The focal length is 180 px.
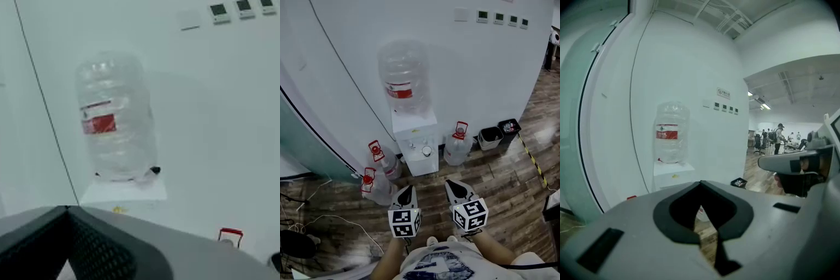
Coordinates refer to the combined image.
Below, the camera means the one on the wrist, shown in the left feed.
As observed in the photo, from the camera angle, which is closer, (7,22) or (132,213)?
(132,213)

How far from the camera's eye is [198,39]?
2.468 feet

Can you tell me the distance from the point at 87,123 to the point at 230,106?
61.3cm

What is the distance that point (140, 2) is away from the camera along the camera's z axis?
2.329 ft

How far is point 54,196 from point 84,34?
2.780 feet

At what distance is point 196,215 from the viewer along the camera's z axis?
89.0 centimetres

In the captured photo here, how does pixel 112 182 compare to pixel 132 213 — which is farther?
pixel 112 182

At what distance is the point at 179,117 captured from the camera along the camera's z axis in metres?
0.82

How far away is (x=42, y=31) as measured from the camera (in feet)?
2.34

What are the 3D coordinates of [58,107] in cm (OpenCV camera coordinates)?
(-38.3, -15.1, 79.3)

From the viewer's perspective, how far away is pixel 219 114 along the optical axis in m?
0.81

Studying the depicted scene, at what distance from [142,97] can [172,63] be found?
0.28 meters

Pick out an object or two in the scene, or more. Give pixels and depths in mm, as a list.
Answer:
- bottle (117, 118): 573 mm

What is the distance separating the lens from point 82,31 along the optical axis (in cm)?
72.6

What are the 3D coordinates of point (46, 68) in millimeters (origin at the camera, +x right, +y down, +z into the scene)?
(-441, -345, 753)

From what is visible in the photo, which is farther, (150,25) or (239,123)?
(239,123)

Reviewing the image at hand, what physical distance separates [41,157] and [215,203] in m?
0.88

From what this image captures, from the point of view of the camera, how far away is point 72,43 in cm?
73.5
